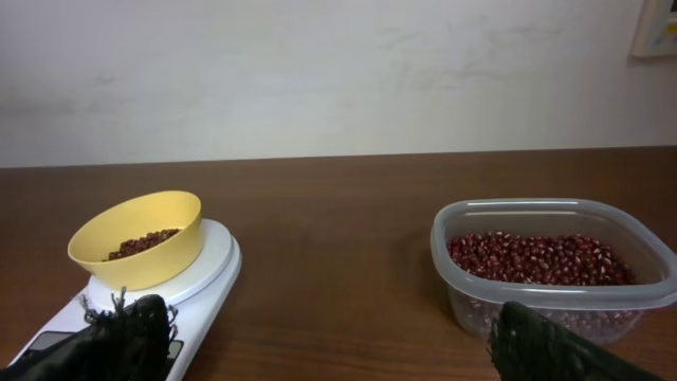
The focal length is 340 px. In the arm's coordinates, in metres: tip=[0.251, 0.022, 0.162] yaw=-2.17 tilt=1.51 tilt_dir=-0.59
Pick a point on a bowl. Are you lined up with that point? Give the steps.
Bowl: at (161, 211)
Where the gripper would land if it went straight down: below the image
Error right in the image: about -0.211 m
Error up in the image: about 0.258 m
Image right, in the arm's axes = (cos(yaw), sin(yaw)) = (cos(-2.17), sin(-2.17)) = (-0.564, -0.826)
Image up, in the arm's axes = (-sin(yaw), cos(yaw)) = (0.826, -0.564)
Move = error right * image right + error up * image up = -0.211 * (-0.564, -0.826) + 0.258 * (0.826, -0.564) = (0.332, 0.029) m
New position = tip + move = (0.251, 0.022) + (0.332, 0.029) = (0.583, 0.051) m
Distance to move = sqrt(0.332^2 + 0.029^2) = 0.333 m
Lined up (within 0.02 m)? 0.333 >= 0.02, so no
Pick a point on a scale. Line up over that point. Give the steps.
Scale: at (196, 291)
Where the gripper would land if it went straight down: below the image
Error right in the image: about -0.148 m
Error up in the image: about 0.167 m
Image right, in the arm's axes = (cos(yaw), sin(yaw)) = (cos(-2.17), sin(-2.17)) = (-0.564, -0.826)
Image up, in the arm's axes = (-sin(yaw), cos(yaw)) = (0.826, -0.564)
Move = error right * image right + error up * image up = -0.148 * (-0.564, -0.826) + 0.167 * (0.826, -0.564) = (0.221, 0.028) m
New position = tip + move = (0.251, 0.022) + (0.221, 0.028) = (0.472, 0.050) m
Distance to move = sqrt(0.221^2 + 0.028^2) = 0.223 m
Lined up before moving (within 0.02 m)? 0.223 >= 0.02, so no
